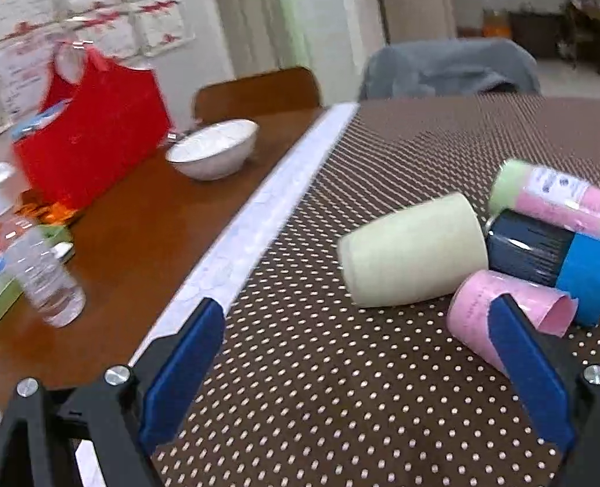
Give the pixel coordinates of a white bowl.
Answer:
(214, 149)

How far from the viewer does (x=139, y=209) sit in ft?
1.94

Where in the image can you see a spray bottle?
(32,251)

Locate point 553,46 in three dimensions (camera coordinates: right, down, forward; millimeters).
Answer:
(3148, -2459, 3150)

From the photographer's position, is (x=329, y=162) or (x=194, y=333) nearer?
(x=194, y=333)

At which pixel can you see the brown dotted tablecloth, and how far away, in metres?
[352, 425], 0.218 metres

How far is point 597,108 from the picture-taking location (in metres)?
0.48

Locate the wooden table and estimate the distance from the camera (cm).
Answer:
(131, 216), 57.8 cm

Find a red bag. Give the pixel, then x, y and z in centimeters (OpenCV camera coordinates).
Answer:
(90, 129), at (-48.1, -23.7, 67.7)

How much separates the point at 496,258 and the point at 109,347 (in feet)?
1.24

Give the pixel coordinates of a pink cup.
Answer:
[470, 311]

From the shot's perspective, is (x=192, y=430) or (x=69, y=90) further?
(x=69, y=90)

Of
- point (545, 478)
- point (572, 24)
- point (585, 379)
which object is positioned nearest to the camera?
point (585, 379)

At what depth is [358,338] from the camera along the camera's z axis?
0.27 metres

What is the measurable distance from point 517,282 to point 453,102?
1.837 ft

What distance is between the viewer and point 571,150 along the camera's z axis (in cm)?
39.2

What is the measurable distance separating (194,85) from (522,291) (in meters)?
1.39

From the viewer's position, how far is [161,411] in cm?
7.7

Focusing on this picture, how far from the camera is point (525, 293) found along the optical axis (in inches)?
7.49

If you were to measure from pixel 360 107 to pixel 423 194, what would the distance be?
1.292 ft

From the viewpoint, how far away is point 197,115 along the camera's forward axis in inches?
42.13

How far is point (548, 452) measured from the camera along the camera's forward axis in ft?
0.50

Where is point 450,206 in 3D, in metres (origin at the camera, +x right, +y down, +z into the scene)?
(0.111, -0.026, 0.248)
